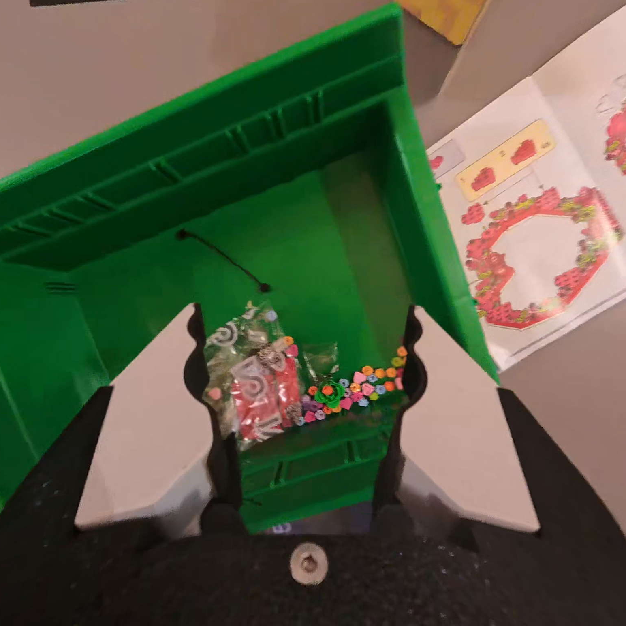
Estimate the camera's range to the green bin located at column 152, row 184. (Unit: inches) 7.9
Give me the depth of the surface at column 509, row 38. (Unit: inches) 9.8
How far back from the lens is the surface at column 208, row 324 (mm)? 262
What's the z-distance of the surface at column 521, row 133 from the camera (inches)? 9.7
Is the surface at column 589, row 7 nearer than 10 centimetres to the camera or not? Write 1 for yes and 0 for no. 0
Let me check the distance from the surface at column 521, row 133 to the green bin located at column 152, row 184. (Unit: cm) 25.4
